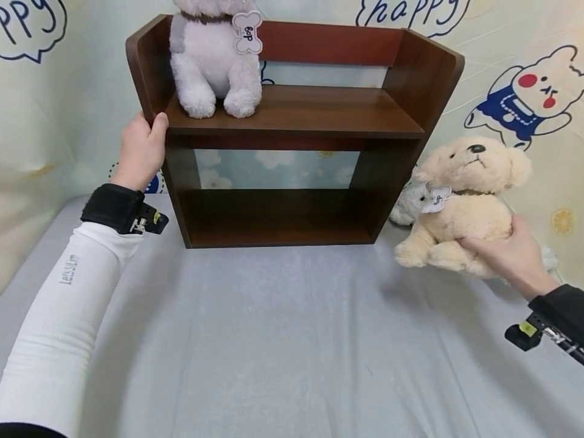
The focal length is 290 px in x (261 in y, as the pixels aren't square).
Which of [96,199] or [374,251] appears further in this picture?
[374,251]

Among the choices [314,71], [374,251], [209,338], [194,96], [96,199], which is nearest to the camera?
[96,199]

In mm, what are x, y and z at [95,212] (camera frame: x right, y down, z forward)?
(-209, -7, 296)

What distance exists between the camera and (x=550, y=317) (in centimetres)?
33.3

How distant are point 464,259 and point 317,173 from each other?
1.362 feet

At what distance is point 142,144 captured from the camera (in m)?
0.342

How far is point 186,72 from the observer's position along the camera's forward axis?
0.366 metres

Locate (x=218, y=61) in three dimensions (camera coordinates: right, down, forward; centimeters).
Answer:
(-9.5, -22.4, 36.3)

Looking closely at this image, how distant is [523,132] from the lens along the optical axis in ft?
2.056

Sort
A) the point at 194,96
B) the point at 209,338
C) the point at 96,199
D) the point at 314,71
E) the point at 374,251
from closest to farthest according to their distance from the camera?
the point at 96,199 → the point at 194,96 → the point at 209,338 → the point at 314,71 → the point at 374,251

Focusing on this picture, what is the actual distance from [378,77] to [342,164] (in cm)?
22.3

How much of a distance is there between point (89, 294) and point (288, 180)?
53.3 cm

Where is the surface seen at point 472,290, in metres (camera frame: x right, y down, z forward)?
(0.357, 0.157, 0.578)

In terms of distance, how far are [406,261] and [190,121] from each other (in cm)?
39.2

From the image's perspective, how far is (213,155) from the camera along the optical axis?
0.659 m

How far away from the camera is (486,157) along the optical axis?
1.259 feet

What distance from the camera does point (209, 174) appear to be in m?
0.695

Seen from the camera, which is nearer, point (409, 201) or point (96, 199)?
point (96, 199)

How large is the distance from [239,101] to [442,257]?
372 millimetres

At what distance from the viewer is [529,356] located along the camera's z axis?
1.607ft

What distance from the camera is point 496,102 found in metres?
0.630

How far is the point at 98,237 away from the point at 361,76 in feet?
1.747

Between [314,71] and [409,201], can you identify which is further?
[409,201]
